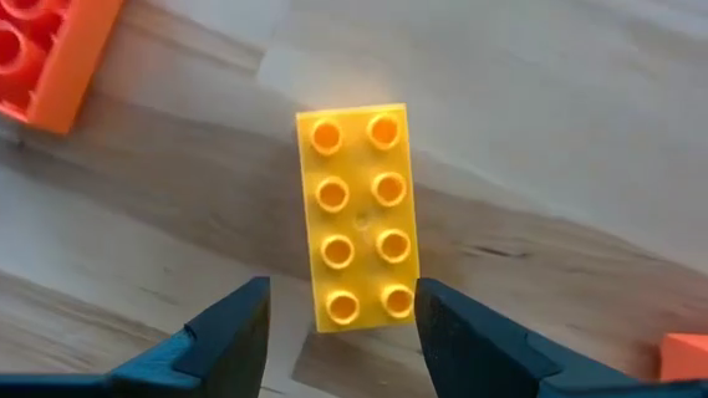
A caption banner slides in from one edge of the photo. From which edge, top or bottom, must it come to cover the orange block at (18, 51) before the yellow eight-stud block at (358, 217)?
top

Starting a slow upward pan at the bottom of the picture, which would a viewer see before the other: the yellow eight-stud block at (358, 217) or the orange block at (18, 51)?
the yellow eight-stud block

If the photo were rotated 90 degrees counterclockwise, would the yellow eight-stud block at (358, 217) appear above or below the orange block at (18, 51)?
above

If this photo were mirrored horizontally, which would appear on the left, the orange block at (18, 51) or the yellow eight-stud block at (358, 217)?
the yellow eight-stud block

